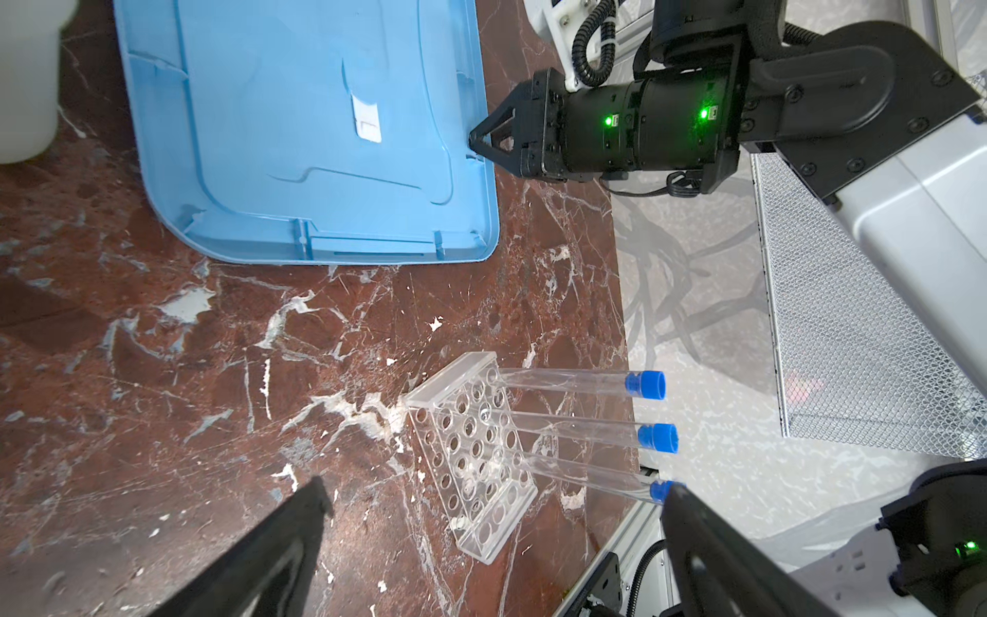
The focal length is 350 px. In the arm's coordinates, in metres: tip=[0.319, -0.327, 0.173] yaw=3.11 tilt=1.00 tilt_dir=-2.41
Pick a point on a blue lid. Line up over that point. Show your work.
Blue lid: at (306, 114)
Spot straight below the gripper: (276, 435)
Offset right in the picture ≈ -0.002 m
Offset up in the picture ≈ 0.184 m
Picture right, in the arm's axes = (cos(yaw), sin(yaw)) = (cos(3.11), sin(3.11)) = (-1.000, 0.032)
Picture up, in the arm's axes = (-sin(yaw), cos(yaw)) = (-0.032, -1.000)
Move = offset right · picture right + offset up · picture up = -0.002 · (-1.000, 0.032) + 0.184 · (-0.032, -1.000) = (-0.004, -0.184) m
Goal = tip + move = (0.319, -0.327) + (-0.004, -0.184) = (0.315, -0.511) m
Distance to move = √((-0.004)² + (-0.184)²) = 0.184 m
Lined up before moving (within 0.02 m)? 0.184 ≥ 0.02, so no
